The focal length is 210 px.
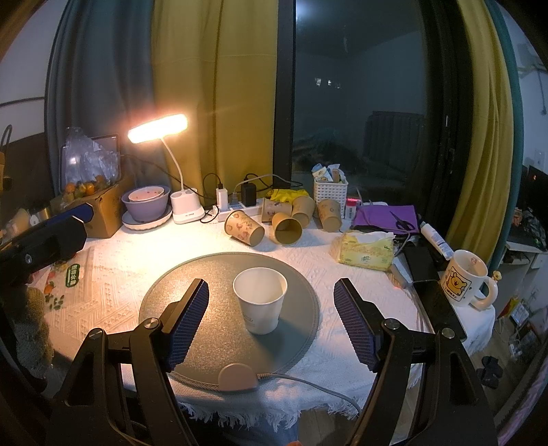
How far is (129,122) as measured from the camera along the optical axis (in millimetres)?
536

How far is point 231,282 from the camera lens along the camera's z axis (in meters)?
0.389

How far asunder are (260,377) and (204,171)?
58.4 centimetres

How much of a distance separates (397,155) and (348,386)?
3.109 feet

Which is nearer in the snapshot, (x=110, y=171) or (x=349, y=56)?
(x=110, y=171)

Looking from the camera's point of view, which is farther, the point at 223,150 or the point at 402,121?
the point at 402,121

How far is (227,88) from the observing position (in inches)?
19.68

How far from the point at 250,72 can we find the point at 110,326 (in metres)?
0.677

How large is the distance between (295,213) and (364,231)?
0.196m

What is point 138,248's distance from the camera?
0.466m

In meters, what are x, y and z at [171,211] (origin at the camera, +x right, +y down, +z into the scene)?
(-0.314, -0.041, 0.606)

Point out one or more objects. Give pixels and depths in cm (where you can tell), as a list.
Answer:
- round grey mat (220, 308): 32.9 cm
- lit desk lamp (158, 129): 41.5 cm
- white paper cup (261, 299)
- mug (464, 278)

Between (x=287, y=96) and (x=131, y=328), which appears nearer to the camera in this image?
(x=131, y=328)

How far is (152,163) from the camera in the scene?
0.601 m

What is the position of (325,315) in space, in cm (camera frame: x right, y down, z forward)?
(8.9, 14.9, 31.8)

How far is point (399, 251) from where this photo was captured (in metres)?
0.438

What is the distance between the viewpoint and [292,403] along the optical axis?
19.2 centimetres

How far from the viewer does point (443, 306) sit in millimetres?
279
